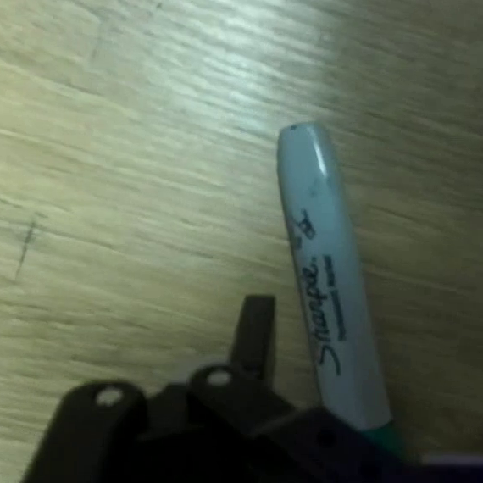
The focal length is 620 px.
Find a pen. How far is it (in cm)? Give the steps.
Position in the image: (309, 176)
Opposite edges: (300, 300), (363, 286)
Size in the image = √((363 - 300)² + (300 - 286)²) = 65 px
True size ≈ 2.0 cm
Depth = focal length · true size / size in the image = 620 · 2.0 / 65 = 19.1 cm
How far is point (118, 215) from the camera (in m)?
0.19
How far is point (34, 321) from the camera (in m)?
0.19
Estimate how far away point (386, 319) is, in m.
0.20
